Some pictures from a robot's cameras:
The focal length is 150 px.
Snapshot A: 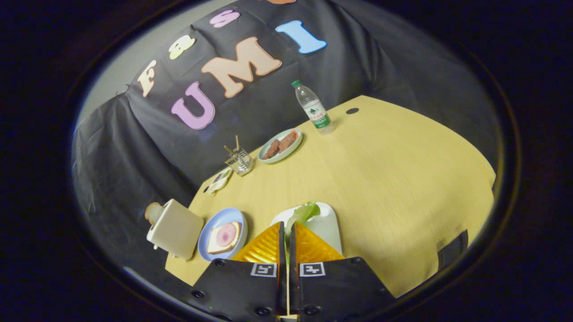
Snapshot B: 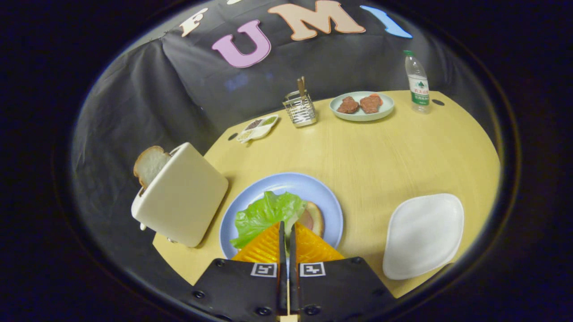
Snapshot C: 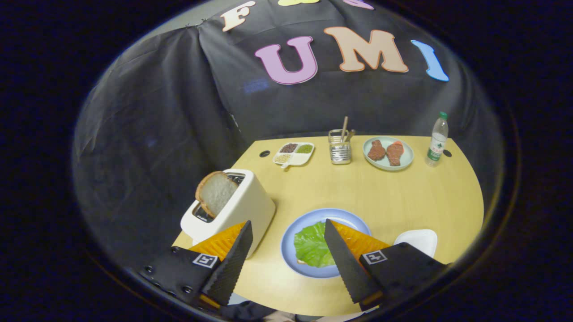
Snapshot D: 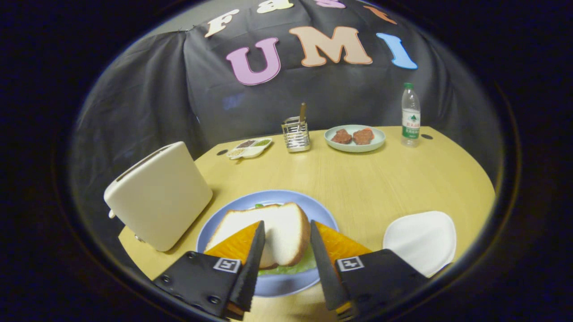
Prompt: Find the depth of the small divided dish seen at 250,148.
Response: Roughly 21.9 inches.

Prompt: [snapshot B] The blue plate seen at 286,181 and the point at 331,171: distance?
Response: Roughly 3.4 inches.

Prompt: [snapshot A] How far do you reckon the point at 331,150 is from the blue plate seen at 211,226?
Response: Roughly 18.2 inches.

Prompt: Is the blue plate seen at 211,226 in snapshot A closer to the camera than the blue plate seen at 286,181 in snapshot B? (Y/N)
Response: N.

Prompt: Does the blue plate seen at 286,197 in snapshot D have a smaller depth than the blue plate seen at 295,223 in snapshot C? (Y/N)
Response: Y.

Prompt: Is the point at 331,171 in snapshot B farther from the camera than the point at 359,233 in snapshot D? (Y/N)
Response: Y.

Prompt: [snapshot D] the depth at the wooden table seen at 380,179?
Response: Roughly 10.6 inches.

